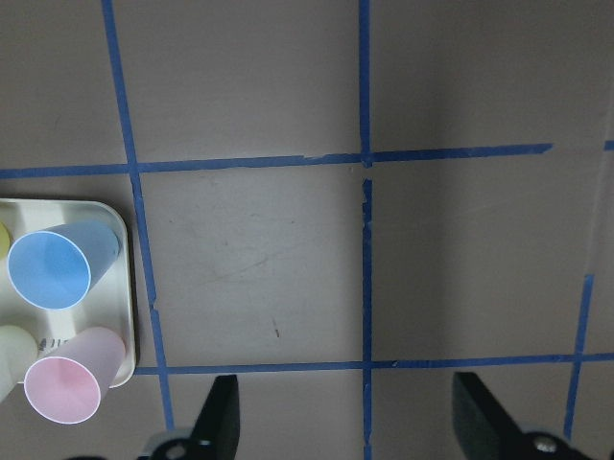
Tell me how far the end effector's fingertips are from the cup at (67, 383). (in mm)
435 millimeters.

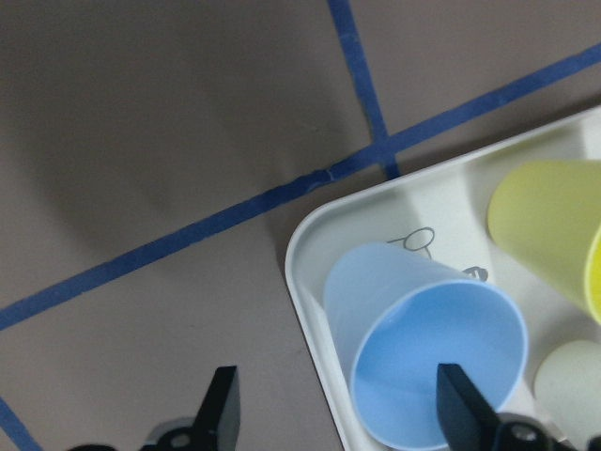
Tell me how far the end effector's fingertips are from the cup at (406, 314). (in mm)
76 millimeters.

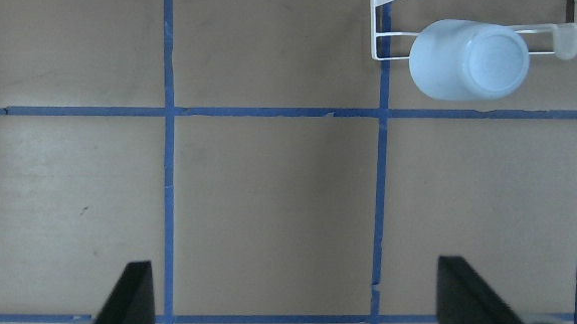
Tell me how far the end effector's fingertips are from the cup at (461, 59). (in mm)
266 millimeters.

